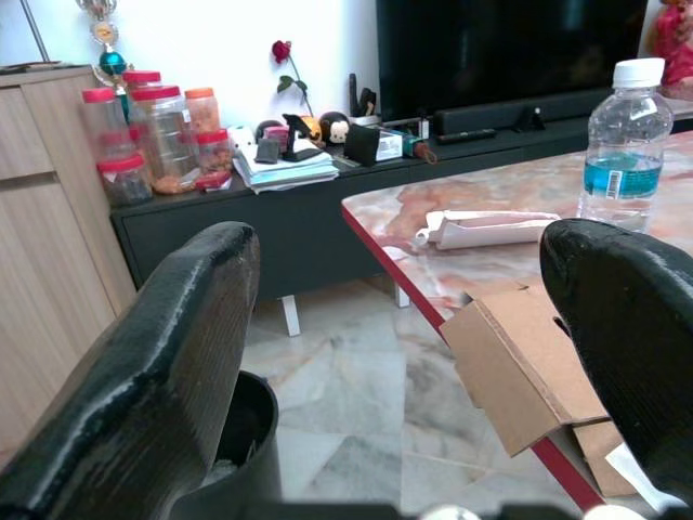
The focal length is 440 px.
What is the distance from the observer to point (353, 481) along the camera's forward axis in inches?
38.08

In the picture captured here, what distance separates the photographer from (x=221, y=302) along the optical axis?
73mm

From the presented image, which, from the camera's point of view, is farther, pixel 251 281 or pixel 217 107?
pixel 217 107

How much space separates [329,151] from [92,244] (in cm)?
72.2

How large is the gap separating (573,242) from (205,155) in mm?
1230

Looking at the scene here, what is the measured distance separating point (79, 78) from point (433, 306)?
1140 mm

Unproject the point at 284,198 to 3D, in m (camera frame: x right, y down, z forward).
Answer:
(-0.155, -0.143, 1.126)

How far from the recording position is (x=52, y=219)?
85.0 cm

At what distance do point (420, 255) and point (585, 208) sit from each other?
0.498 feet

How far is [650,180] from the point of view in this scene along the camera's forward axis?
33.9cm

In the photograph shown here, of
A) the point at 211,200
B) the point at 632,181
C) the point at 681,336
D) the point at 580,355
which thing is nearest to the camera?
the point at 681,336

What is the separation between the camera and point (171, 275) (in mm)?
69

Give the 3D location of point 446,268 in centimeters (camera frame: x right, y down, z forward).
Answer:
(8.5, 1.1, 36.3)

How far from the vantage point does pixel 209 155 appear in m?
1.217

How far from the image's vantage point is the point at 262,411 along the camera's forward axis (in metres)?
0.918

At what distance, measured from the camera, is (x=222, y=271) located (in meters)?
0.074

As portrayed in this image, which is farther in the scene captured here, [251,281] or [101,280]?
[101,280]

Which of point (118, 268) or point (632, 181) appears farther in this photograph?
point (118, 268)

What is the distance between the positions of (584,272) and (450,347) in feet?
0.668

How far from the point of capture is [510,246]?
1.260 feet

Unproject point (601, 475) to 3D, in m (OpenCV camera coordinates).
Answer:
(0.111, 0.095, 0.187)

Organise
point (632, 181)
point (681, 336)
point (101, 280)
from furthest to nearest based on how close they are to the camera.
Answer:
point (101, 280), point (632, 181), point (681, 336)
